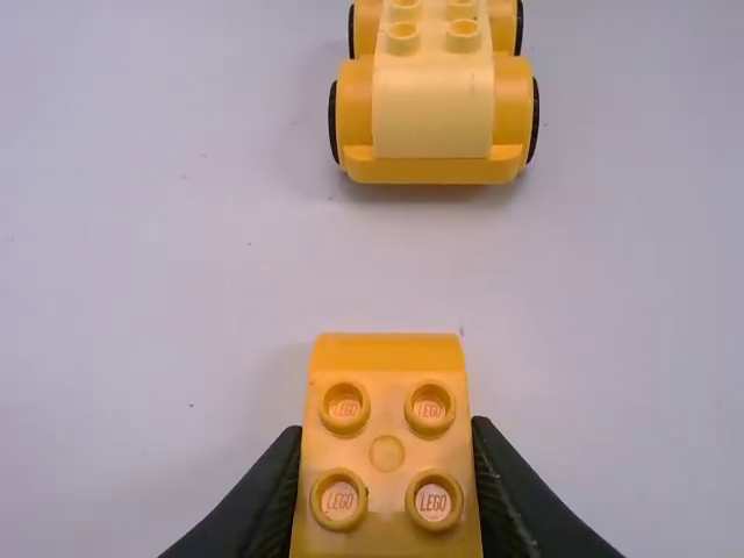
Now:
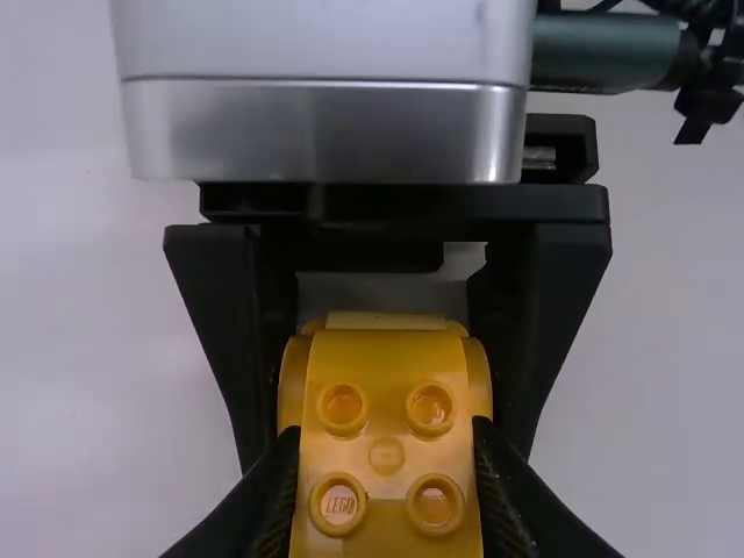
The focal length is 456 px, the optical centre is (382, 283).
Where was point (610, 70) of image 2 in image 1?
moved
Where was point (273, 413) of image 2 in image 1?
moved
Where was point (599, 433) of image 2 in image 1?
[644, 87]
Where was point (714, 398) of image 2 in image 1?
out of view
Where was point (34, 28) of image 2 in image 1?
out of view
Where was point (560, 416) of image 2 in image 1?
[610, 78]
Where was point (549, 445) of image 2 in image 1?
[598, 91]
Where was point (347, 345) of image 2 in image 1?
moved
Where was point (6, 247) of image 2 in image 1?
out of view
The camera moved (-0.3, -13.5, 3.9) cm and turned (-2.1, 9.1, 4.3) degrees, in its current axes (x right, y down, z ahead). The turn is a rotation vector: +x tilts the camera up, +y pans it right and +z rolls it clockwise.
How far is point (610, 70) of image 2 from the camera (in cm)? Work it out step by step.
Same point in image 1: it moved, so can't triangulate
Estimated depth ~ 7.2 cm
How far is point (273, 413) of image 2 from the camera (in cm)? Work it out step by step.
Same point in image 1: it moved, so can't triangulate
Estimated depth ~ 11.0 cm
